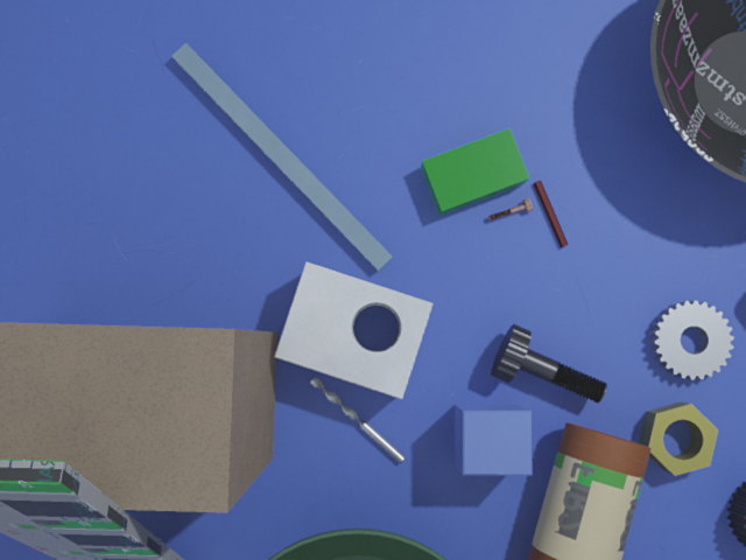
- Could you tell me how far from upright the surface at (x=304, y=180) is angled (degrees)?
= 89
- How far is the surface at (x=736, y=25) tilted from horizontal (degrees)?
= 48
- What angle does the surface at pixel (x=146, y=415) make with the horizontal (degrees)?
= 0
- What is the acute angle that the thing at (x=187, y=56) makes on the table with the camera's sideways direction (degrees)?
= 46
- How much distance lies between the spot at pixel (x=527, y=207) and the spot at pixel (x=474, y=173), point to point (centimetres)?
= 3.4
